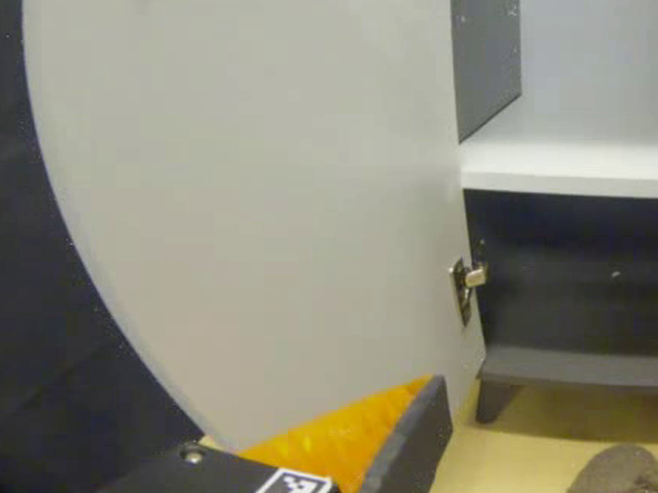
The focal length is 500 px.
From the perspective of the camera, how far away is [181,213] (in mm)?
151

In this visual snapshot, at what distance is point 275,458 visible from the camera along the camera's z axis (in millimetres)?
117

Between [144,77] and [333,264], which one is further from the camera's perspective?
[333,264]

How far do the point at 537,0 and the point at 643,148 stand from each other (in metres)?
0.275

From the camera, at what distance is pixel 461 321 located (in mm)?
352

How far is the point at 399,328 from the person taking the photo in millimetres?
277

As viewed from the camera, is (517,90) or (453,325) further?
(517,90)

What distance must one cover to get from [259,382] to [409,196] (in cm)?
14.5

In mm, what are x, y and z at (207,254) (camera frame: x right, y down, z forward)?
(-41, 5, 162)

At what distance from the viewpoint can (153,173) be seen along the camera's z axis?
14.0cm

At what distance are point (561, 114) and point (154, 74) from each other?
0.390m

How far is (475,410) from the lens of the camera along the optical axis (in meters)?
0.492

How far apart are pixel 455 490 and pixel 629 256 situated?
34.1 cm

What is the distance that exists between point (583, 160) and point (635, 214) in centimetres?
26.8

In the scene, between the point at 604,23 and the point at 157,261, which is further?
the point at 604,23

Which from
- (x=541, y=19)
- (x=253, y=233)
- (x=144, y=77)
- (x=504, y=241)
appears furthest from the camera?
(x=504, y=241)

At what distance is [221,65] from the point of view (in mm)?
150

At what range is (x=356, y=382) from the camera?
243 mm

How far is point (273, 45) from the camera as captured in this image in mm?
166

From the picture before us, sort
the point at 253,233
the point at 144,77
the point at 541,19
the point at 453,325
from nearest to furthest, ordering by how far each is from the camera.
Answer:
the point at 144,77 < the point at 253,233 < the point at 453,325 < the point at 541,19

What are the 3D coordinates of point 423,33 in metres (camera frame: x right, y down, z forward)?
(0.046, -0.134, 0.249)

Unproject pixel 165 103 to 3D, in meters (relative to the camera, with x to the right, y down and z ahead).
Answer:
(-0.052, -0.042, 0.138)

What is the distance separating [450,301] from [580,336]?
147mm
